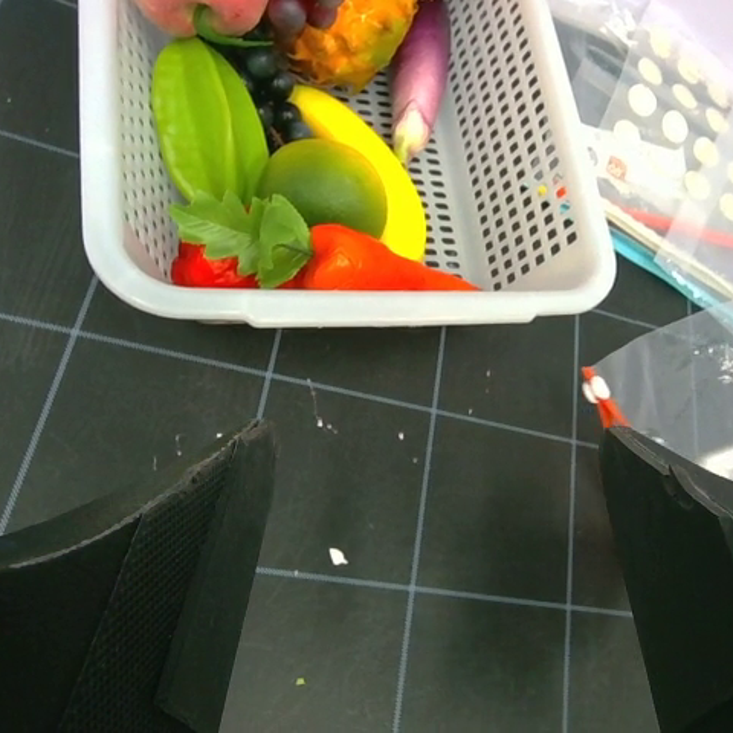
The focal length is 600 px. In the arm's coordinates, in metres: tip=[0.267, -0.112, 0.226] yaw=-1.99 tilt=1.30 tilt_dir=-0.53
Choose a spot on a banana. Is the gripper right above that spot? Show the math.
Banana: at (326, 115)
Spot straight below the gripper: (297, 541)
Gap right in the picture ≈ -0.015 m, ignoring height (the point only appears right of the landing spot because of the viewpoint)
Gap up in the picture ≈ 0.254 m
Picture right, in the arm's axes = (cos(yaw), sin(yaw)) = (cos(-1.99), sin(-1.99)) = (-0.407, -0.913)
Picture up, in the arm's axes = (-sin(yaw), cos(yaw)) = (0.913, -0.407)
Move = gap right * picture right + gap up * picture up = -0.015 * (-0.407, -0.913) + 0.254 * (0.913, -0.407) = (0.238, -0.090) m
Goal = tip + move = (0.267, -0.112) + (0.238, -0.090) = (0.505, -0.202) m
Length of the move = sqrt(0.238^2 + (-0.090)^2) = 0.254 m
Lined up (within 0.02 m)? 0.254 >= 0.02, so no
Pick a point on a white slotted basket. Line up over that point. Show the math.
White slotted basket: at (500, 156)
Spot straight below the gripper: (297, 541)
Gap right in the picture ≈ 0.101 m
Gap up in the picture ≈ 0.249 m
Picture right, in the arm's axes = (cos(yaw), sin(yaw)) = (cos(-1.99), sin(-1.99)) = (-0.407, -0.913)
Picture up, in the arm's axes = (-sin(yaw), cos(yaw)) = (0.913, -0.407)
Move = gap right * picture right + gap up * picture up = 0.101 * (-0.407, -0.913) + 0.249 * (0.913, -0.407) = (0.186, -0.194) m
Goal = tip + move = (0.267, -0.112) + (0.186, -0.194) = (0.453, -0.306) m
Length of the move = sqrt(0.186^2 + (-0.194)^2) = 0.269 m
Lined up before moving (within 0.02 m)? 0.269 >= 0.02, so no
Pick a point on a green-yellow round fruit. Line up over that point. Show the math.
Green-yellow round fruit: at (330, 182)
Spot straight below the gripper: (297, 541)
Gap right in the picture ≈ -0.012 m, ignoring height (the point only appears right of the landing spot because of the viewpoint)
Gap up in the picture ≈ 0.175 m
Picture right, in the arm's axes = (cos(yaw), sin(yaw)) = (cos(-1.99), sin(-1.99)) = (-0.407, -0.913)
Picture up, in the arm's axes = (-sin(yaw), cos(yaw)) = (0.913, -0.407)
Move = gap right * picture right + gap up * picture up = -0.012 * (-0.407, -0.913) + 0.175 * (0.913, -0.407) = (0.165, -0.060) m
Goal = tip + move = (0.267, -0.112) + (0.165, -0.060) = (0.432, -0.172) m
Length of the move = sqrt(0.165^2 + (-0.060)^2) = 0.176 m
Lined up before moving (within 0.02 m)? 0.176 >= 0.02, so no
